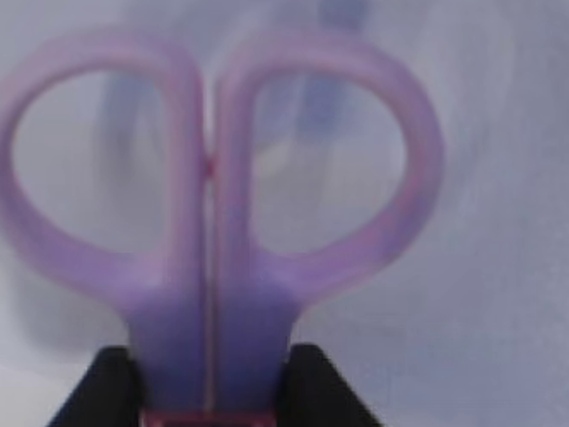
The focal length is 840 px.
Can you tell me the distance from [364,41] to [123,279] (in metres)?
0.045

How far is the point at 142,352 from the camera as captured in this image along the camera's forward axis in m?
0.113

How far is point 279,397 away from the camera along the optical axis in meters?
0.111

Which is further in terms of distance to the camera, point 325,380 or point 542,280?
point 542,280

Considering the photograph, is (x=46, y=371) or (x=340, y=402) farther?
(x=46, y=371)

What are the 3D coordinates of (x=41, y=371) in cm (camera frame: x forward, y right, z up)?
(12.8, -3.8, -2.5)

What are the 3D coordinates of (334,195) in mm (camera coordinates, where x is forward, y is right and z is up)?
(120, 7, 3)

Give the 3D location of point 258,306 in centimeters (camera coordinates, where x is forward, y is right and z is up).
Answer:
(11.3, -0.3, -1.3)

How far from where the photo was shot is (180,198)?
11.0 centimetres

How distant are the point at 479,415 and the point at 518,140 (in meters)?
0.046

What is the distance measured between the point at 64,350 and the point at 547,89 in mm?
79

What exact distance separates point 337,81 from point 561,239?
40 millimetres

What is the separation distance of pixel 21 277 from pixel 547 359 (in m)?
0.081

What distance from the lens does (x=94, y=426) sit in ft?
0.301

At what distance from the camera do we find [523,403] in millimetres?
136

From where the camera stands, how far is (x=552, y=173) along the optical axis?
12.1 centimetres

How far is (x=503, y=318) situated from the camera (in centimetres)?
13.0

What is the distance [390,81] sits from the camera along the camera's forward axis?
0.368 ft

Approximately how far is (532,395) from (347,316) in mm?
32

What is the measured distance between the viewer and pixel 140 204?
0.388 feet
